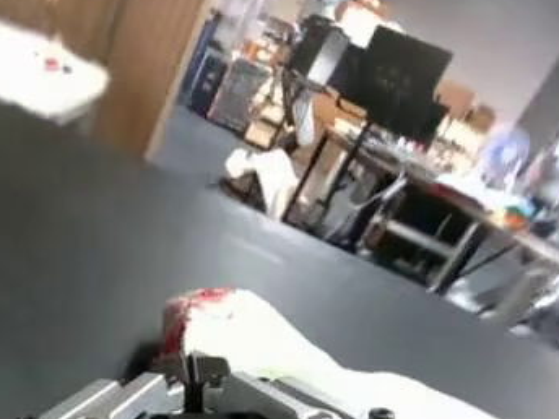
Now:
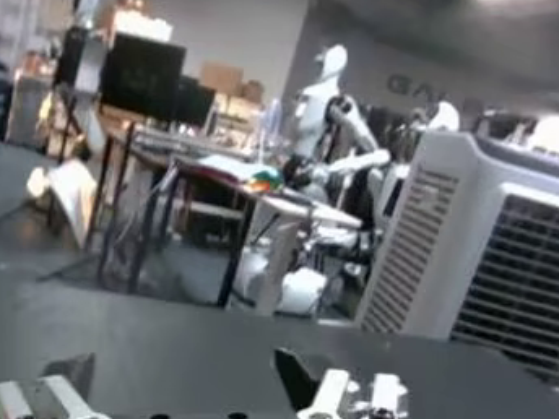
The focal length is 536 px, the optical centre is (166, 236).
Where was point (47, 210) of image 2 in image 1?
[244, 193]
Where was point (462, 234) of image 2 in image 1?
out of view
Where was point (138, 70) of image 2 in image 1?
[393, 69]
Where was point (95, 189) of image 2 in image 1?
[295, 184]
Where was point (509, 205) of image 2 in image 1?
out of view
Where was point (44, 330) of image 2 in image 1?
[381, 307]
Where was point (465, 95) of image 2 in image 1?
out of view
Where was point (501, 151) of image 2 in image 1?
out of view
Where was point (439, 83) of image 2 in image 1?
out of view
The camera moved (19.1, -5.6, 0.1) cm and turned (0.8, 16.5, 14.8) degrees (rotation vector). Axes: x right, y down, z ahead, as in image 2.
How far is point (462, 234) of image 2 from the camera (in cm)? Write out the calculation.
In image 1: out of view, so can't triangulate
Estimated depth ≈ 128.4 cm
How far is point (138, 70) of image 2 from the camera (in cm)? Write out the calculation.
In image 1: (393, 69)
Lens distortion: small
Without the rotation = (393, 69) rotated by (-0.8, -16.5, -14.8) degrees = (183, 58)
Shift in x = 183 − 138 = 45 px
Pixels from centre = 183 − 166 = 17 px
Depth = (focal length × move right − pixels from centre × move ahead) ÷ shift = (536 × 19.1 − 17 × 0.1) ÷ 45 = (10237.6 − 1.7) ÷ 45 = 10235.9 ÷ 45 = 227.5 cm
